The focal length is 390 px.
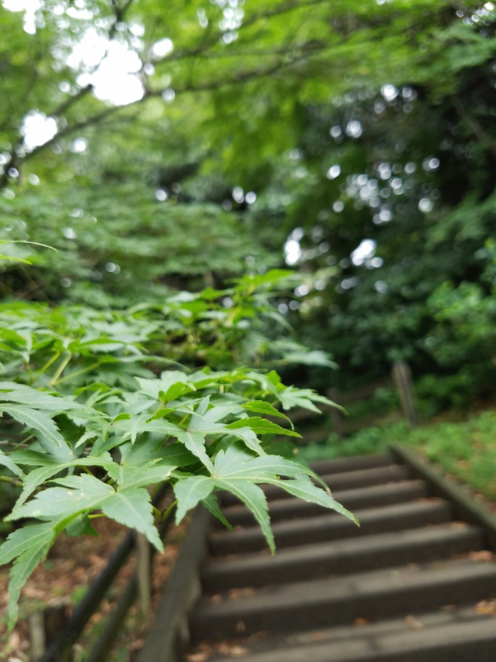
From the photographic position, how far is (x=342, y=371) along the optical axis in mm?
8773

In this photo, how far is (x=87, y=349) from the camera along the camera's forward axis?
3.86ft

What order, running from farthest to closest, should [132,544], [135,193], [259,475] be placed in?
[135,193] > [132,544] > [259,475]

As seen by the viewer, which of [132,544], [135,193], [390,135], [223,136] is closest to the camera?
[132,544]

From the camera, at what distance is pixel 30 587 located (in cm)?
356

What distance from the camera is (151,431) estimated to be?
0.78 metres

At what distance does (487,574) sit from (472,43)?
11.5 feet

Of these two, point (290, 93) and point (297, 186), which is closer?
point (290, 93)

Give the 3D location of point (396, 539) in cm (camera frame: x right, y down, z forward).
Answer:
(120, 168, 311)

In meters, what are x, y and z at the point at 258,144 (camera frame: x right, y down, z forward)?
(0.16, -2.85, 5.90)

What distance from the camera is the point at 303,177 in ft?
25.8

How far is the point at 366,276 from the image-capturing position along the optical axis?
25.3ft

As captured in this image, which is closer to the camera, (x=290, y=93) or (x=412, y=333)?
(x=290, y=93)

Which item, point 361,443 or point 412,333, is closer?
point 361,443

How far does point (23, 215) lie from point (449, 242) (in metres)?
6.14

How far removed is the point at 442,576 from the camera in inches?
105

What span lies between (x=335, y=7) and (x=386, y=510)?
4538mm

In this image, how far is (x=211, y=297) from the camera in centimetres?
170

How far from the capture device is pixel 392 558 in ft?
9.76

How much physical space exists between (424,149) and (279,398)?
672 centimetres

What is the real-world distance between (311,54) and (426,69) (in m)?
1.18

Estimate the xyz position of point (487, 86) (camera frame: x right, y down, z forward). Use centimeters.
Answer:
(226, -230, 365)

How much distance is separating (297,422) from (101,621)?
5400 mm
